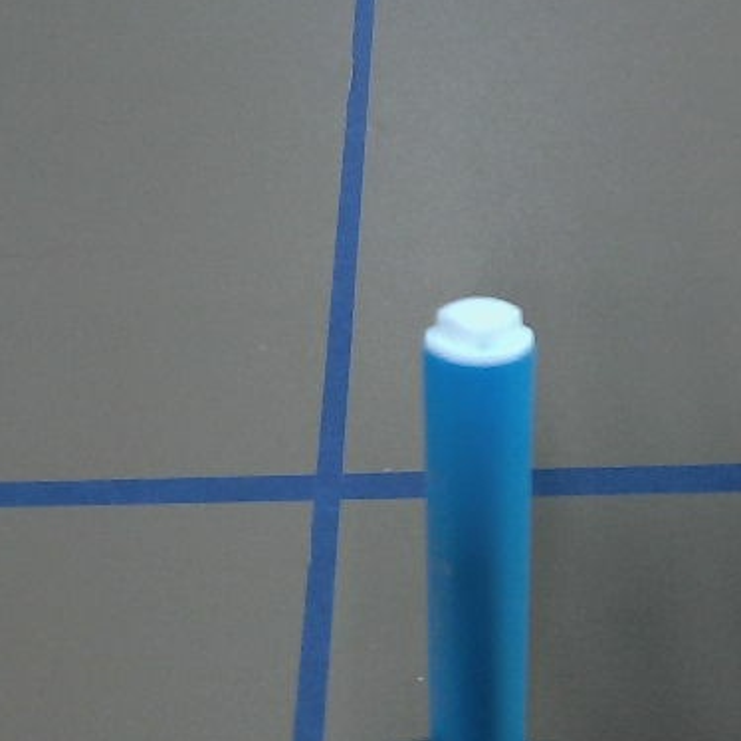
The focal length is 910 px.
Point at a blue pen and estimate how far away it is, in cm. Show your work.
Position in the image: (478, 345)
Opposite edges: (428, 538), (529, 538)
Span in the image = 529 - 428 = 101 px
Physical span ≈ 1.6 cm
Distance = focal length · physical span / span in the image = 910 · 1.6 / 101 = 14.4 cm
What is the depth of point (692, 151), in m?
0.39
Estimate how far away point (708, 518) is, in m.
0.31
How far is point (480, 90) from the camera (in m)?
0.43
